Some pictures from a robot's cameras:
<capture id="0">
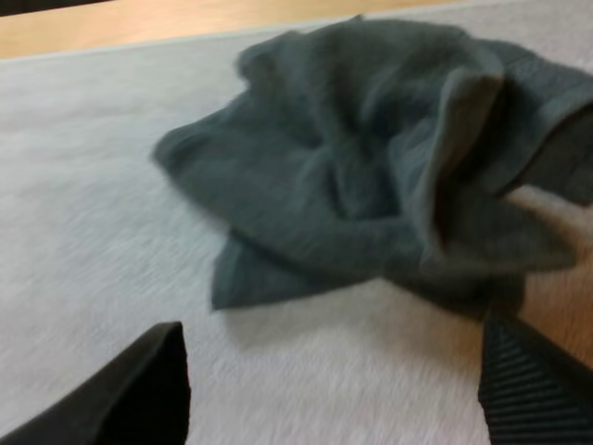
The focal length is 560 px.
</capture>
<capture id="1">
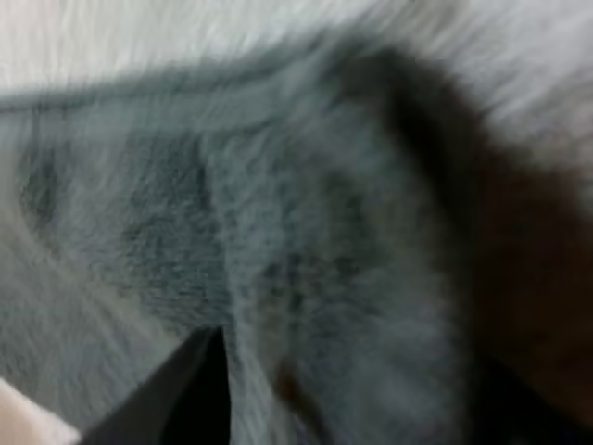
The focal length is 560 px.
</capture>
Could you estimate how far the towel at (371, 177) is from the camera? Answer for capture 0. 31.7 cm
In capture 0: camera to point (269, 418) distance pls 33.9 cm
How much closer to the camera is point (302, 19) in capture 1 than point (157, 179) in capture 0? 33.3 cm
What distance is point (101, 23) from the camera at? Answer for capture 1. 16.6 cm
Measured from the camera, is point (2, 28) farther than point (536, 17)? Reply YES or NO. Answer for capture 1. YES
